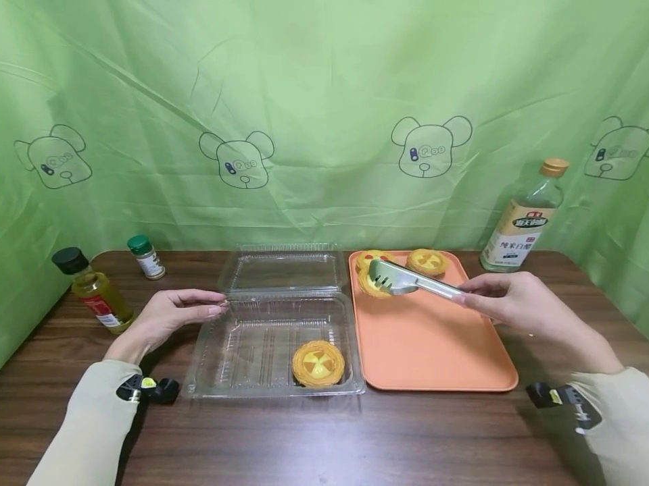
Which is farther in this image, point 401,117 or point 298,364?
point 401,117

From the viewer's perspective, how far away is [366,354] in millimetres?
479

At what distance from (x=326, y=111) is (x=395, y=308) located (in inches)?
15.02

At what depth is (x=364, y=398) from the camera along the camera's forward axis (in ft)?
1.428

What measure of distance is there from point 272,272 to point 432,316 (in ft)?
1.013

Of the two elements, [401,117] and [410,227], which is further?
[410,227]

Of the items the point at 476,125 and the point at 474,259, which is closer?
the point at 476,125

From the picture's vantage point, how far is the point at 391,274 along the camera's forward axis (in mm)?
499

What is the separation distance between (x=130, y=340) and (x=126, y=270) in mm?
317

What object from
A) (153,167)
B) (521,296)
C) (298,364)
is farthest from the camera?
(153,167)

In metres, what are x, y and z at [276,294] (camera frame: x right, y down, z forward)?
(-0.084, 0.100, 0.547)

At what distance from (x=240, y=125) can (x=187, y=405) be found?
462mm

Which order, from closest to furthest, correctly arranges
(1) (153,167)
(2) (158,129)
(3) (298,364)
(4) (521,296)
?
(4) (521,296)
(3) (298,364)
(2) (158,129)
(1) (153,167)

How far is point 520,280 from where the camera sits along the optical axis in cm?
40.4

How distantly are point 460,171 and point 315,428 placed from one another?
0.490 m

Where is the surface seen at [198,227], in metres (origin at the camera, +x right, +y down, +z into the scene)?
(-0.260, -0.035, 0.631)

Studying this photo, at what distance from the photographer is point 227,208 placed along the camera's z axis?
59.0cm

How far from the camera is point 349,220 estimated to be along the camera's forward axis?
0.632 metres

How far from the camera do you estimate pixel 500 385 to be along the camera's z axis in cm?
44.4

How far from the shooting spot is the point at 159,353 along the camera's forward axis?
48.3cm

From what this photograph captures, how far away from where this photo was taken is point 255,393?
43.4 centimetres

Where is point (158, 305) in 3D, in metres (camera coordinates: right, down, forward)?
(-0.248, 0.103, 0.455)

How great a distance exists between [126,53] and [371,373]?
0.595m
